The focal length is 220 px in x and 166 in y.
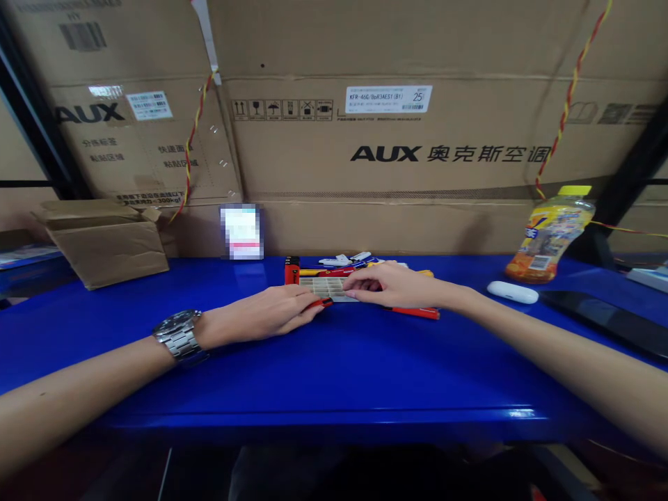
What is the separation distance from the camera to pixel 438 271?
0.490m

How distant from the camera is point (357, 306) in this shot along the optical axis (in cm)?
30.3

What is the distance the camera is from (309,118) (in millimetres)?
390

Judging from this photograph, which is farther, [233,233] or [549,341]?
[233,233]

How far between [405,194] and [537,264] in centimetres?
28.8

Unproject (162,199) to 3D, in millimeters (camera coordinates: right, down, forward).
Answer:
(-369, -145, 423)

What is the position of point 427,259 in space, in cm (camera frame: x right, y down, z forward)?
(22.9, 2.8, 56.4)

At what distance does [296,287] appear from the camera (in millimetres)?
275

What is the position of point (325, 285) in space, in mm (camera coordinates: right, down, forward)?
(-16, 80, 371)

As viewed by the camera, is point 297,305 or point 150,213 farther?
point 150,213

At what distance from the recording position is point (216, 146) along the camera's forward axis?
1.264 feet

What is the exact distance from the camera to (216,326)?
0.669 ft

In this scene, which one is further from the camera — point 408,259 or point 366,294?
point 408,259

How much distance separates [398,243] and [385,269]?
0.965 feet

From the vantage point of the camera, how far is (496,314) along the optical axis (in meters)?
0.224

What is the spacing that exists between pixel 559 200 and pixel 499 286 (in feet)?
0.694

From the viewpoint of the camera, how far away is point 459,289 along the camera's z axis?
253mm

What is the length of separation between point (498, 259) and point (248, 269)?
61.1cm

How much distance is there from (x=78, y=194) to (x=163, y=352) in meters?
0.511

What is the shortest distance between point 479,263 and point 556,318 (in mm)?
221

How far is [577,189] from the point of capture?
377 millimetres
